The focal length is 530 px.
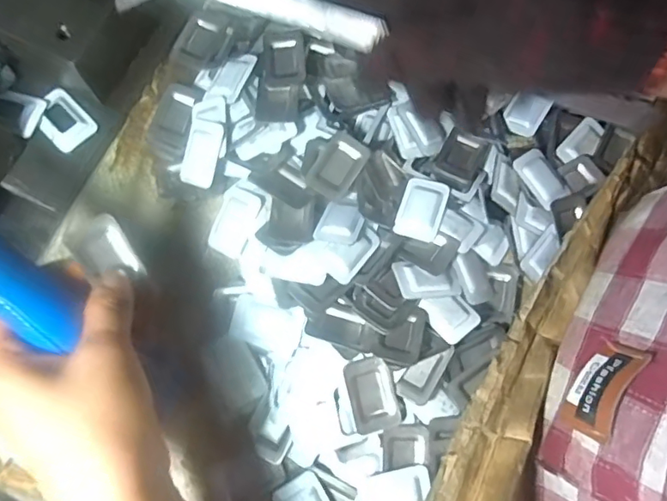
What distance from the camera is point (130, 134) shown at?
0.332 meters

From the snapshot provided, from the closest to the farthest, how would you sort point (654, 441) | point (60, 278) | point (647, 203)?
point (654, 441) → point (60, 278) → point (647, 203)

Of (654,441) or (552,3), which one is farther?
(552,3)

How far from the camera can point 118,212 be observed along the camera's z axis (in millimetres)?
325

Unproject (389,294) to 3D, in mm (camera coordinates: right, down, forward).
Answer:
(32, 25, 306)

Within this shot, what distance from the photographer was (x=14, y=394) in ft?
0.698

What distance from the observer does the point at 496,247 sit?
1.093 feet

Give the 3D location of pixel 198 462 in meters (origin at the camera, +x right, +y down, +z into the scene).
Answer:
(-0.076, 0.119, 0.297)

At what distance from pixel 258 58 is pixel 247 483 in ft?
0.852

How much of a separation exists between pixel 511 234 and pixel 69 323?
25.6cm

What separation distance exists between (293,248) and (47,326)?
13.0 centimetres

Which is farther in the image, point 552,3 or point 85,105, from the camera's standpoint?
point 85,105

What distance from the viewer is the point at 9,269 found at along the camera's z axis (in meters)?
0.236

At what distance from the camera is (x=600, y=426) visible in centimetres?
22.3

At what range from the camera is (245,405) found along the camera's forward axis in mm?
305

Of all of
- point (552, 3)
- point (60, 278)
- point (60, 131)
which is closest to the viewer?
point (552, 3)

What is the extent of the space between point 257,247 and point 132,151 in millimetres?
103

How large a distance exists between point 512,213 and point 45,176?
0.285 meters

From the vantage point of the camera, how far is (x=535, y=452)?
0.268 meters

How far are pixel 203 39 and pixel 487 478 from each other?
1.025ft

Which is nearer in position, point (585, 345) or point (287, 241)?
point (585, 345)

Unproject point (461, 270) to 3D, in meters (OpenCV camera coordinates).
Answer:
(0.077, 0.012, 0.320)

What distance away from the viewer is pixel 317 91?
0.339 metres
